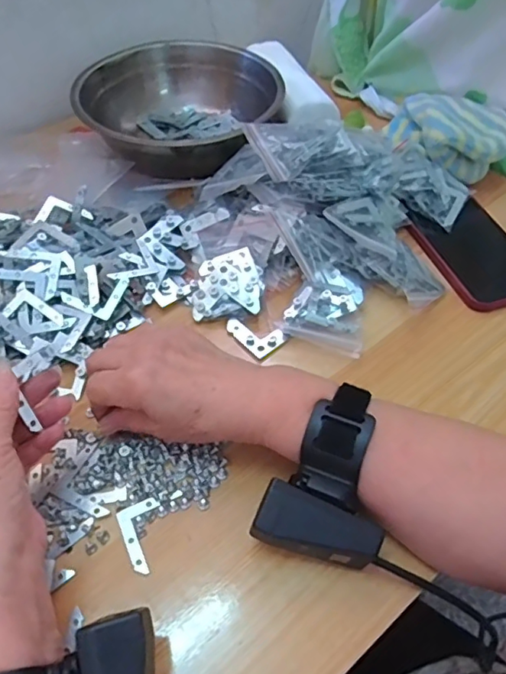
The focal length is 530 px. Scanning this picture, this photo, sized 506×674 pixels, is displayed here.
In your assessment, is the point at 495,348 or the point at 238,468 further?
the point at 495,348

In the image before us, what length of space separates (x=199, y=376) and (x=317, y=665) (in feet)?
0.56

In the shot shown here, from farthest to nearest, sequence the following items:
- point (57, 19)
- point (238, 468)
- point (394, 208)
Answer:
point (57, 19)
point (394, 208)
point (238, 468)

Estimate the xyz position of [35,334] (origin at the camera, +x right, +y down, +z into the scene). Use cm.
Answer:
(-16.7, -0.2, 41.0)

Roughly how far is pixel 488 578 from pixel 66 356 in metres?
0.32

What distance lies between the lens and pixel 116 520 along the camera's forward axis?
0.33 m

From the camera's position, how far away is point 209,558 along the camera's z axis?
320mm

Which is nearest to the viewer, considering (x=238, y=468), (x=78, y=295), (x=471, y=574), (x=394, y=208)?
(x=471, y=574)

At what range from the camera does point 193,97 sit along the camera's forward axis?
64.8cm

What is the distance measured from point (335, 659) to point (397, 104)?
1.865ft

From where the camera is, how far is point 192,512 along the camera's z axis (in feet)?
1.11

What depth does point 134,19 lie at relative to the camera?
24.95 inches

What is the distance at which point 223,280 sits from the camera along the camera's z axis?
44.2 cm

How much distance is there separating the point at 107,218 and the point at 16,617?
0.36 m

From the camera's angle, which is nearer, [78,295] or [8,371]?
[8,371]

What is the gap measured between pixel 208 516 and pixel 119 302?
19.0cm

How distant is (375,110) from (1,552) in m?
0.60

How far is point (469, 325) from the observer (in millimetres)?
435

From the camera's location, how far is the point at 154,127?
24.52 inches

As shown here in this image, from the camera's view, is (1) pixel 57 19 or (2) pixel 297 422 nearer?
(2) pixel 297 422

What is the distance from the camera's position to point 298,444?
0.31 metres

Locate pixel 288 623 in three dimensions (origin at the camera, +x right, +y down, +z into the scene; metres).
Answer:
(0.020, 0.160, 0.297)

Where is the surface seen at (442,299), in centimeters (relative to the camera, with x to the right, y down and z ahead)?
(16.1, -3.2, 45.4)
